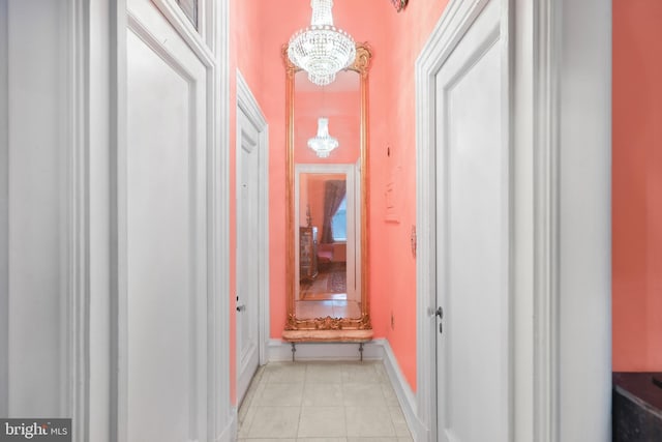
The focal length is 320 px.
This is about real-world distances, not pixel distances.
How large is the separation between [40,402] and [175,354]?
67 cm

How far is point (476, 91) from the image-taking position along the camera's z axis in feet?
4.11

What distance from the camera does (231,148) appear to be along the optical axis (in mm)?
1851

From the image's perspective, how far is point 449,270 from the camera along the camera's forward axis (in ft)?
5.12

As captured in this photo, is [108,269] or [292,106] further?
[292,106]

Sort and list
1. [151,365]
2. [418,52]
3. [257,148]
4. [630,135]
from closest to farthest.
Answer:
[630,135]
[151,365]
[418,52]
[257,148]

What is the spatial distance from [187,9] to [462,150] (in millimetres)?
1319

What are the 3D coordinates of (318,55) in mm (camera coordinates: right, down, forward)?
(-92, -1176, 2275)

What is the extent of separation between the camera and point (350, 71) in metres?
2.98

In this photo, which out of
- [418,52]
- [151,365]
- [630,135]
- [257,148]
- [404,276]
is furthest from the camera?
[257,148]

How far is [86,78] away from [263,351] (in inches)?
104

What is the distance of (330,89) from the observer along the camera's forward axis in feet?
9.74

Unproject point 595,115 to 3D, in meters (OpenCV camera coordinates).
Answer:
(0.55, -0.22, 0.67)

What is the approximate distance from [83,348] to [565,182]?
40.7 inches

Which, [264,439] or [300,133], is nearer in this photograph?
[264,439]

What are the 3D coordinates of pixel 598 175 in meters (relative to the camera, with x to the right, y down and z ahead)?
(0.56, -0.10, 0.67)

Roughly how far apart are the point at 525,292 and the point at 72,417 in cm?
98

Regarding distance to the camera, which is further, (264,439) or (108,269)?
(264,439)

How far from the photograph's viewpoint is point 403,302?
2.27 m

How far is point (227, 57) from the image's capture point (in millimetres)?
1713

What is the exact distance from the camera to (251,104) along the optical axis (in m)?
2.37

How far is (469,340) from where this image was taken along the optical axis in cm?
133

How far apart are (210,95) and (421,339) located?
1.65m
